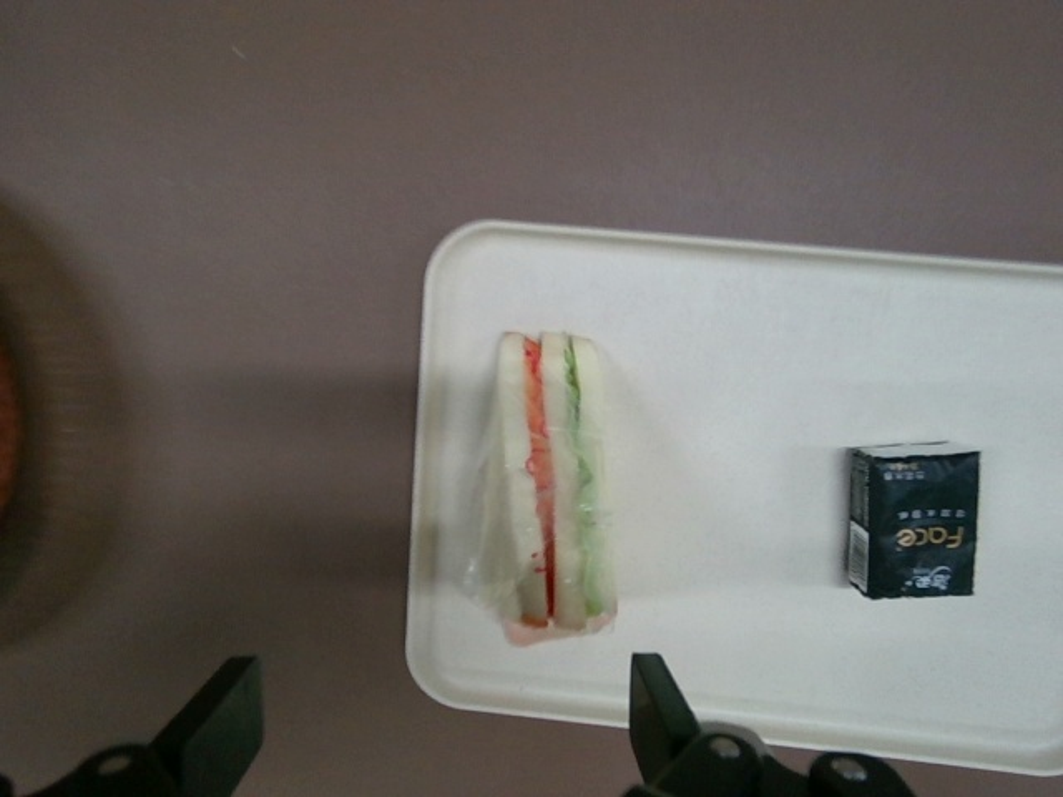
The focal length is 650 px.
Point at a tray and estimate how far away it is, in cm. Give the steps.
Location: (758, 357)
Endpoints: (728, 721), (766, 244)
Span in pixels = sqrt((766 - 728)^2 + (721 - 244)^2) = 479 px
Real span: about 25.9 cm
Depth = focal length * real span / span in pixels = 650 * 25.9 / 479 = 35.1 cm
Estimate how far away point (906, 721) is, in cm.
35.0
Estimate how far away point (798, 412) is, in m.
0.330
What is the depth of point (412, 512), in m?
0.356
